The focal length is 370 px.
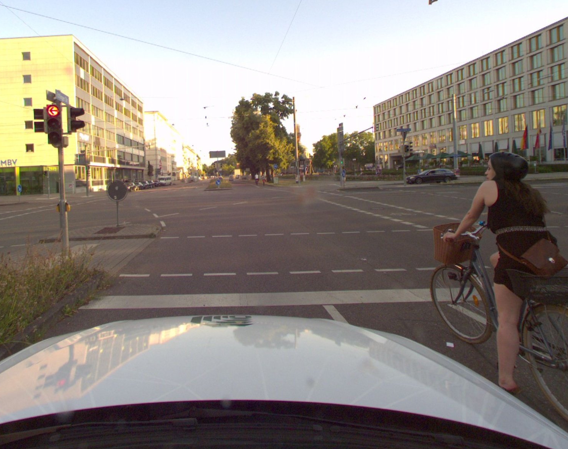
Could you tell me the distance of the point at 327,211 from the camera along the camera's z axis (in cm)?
1584

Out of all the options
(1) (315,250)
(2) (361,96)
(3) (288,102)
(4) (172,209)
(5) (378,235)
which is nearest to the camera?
(1) (315,250)

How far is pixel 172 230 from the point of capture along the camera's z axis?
10.9 m

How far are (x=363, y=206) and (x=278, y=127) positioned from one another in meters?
53.2

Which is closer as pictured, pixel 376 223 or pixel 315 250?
pixel 315 250

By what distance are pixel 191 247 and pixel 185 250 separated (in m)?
0.32

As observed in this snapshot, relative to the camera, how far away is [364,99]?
22.1 metres

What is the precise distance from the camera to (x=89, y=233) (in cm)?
974

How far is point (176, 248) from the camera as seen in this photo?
317 inches

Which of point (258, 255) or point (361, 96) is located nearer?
point (258, 255)

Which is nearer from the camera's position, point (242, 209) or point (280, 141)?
point (242, 209)

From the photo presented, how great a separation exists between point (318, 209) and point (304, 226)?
4977 mm

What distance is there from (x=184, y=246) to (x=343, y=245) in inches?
140

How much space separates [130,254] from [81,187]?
52.7 meters

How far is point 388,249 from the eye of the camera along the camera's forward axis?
8.23 m

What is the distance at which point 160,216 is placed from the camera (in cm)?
1459

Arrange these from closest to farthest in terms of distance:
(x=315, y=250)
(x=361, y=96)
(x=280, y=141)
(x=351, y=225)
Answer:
(x=315, y=250) < (x=351, y=225) < (x=361, y=96) < (x=280, y=141)

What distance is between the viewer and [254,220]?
13010 millimetres

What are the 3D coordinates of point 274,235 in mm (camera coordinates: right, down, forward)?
(-318, 268, 9936)

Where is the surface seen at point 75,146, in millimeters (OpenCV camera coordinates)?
(-29754, -10656, 47655)

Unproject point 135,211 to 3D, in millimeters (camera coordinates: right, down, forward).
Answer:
(-7210, -570, 16981)

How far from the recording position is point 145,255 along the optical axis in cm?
735

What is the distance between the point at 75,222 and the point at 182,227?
5.46m
